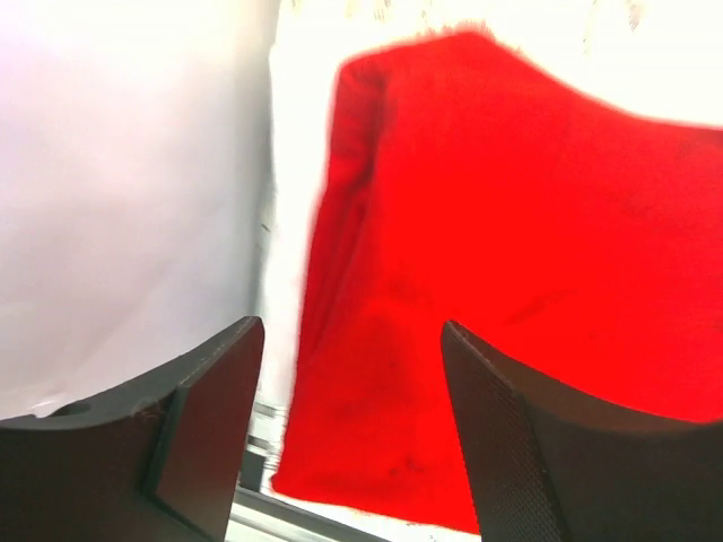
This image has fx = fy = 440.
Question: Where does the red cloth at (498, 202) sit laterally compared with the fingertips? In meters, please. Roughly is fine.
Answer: The lateral move that lines the hand up with the red cloth at (498, 202) is 0.07 m to the right.

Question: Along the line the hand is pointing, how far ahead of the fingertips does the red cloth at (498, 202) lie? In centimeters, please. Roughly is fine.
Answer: In the pointing direction, the distance still to close between the jaws and the red cloth at (498, 202) is 8 cm.

